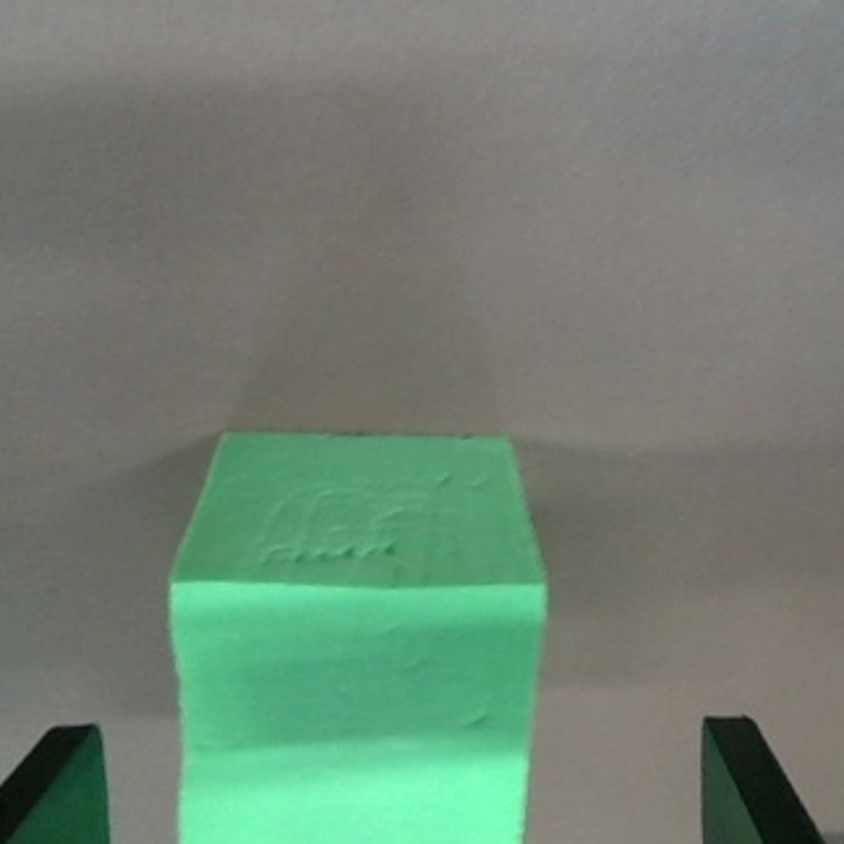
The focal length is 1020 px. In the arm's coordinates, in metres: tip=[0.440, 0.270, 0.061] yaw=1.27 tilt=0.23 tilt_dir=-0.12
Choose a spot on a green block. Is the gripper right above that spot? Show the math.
Green block: pixel (356, 589)
Going straight down, the gripper lands at: (405, 719)
Offset right in the image ≈ -0.007 m
Offset up in the image ≈ 0.023 m
Image right, in the arm's axes = (cos(yaw), sin(yaw)) = (cos(1.27), sin(1.27)) = (0.296, 0.955)
Image up, in the arm's axes = (-sin(yaw), cos(yaw)) = (-0.955, 0.296)
Move = offset right × image right + offset up × image up = -0.007 × (0.296, 0.955) + 0.023 × (-0.955, 0.296) = (-0.024, 0.000) m
New position = tip + move = (0.440, 0.270) + (-0.024, 0.000) = (0.416, 0.270) m
Length of the move = √((-0.024)² + 0.000²) = 0.024 m
Lined up (within 0.02 m)? 0.024 ≥ 0.02, so no
